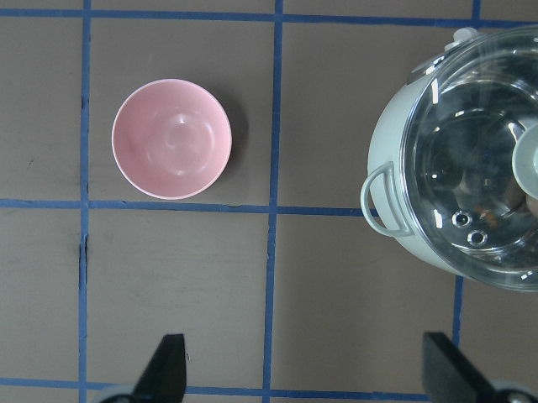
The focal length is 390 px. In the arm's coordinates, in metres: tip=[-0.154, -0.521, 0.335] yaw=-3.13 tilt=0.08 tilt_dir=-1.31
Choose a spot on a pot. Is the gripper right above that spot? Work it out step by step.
Pot: pixel (450, 182)
Spot straight below the gripper: (286, 239)
Offset right in the picture ≈ 0.186 m
Offset up in the picture ≈ 0.070 m
Picture right, in the arm's axes = (cos(yaw), sin(yaw)) = (cos(-3.13), sin(-3.13)) = (-1.000, -0.012)
Picture up, in the arm's axes = (-sin(yaw), cos(yaw)) = (0.012, -1.000)
Move = offset right × picture right + offset up × picture up = 0.186 × (-1.000, -0.012) + 0.070 × (0.012, -1.000) = (-0.185, -0.072) m
Goal = tip + move = (-0.154, -0.521) + (-0.185, -0.072) = (-0.339, -0.593) m
Length of the move = √((-0.185)² + (-0.072)²) = 0.199 m
Lined up (within 0.02 m)? 0.199 ≥ 0.02, so no
